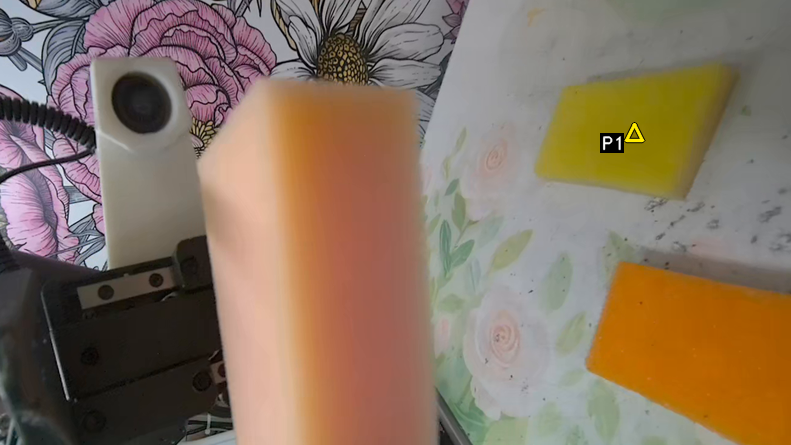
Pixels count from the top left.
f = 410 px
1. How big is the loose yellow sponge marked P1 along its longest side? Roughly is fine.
107 mm
